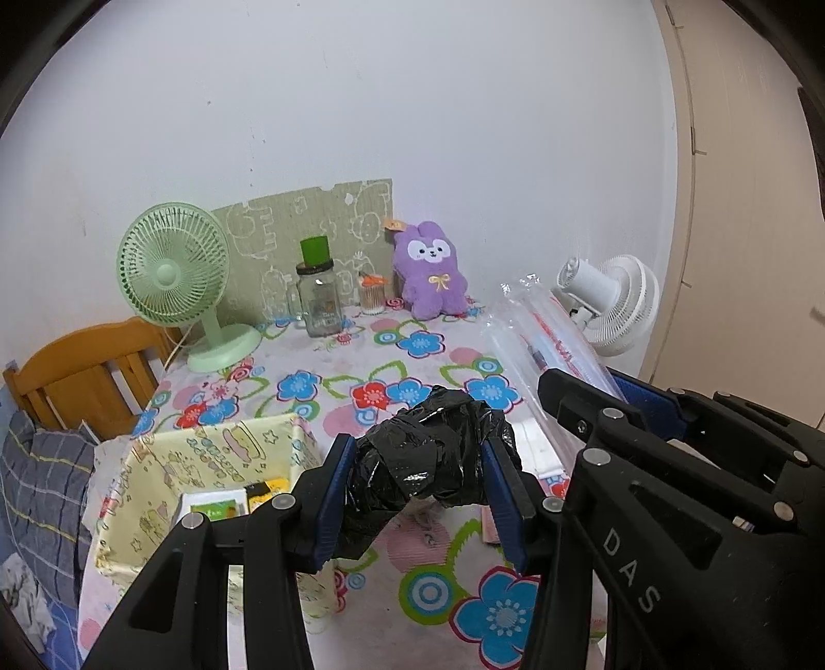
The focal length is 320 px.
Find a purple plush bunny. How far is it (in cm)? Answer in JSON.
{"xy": [425, 259], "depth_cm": 62.2}
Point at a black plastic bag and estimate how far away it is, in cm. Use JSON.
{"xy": [425, 452], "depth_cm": 10.4}
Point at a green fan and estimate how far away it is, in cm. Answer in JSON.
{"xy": [173, 254], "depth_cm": 36.2}
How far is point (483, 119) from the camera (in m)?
0.579
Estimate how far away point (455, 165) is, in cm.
63.0
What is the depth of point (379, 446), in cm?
10.9
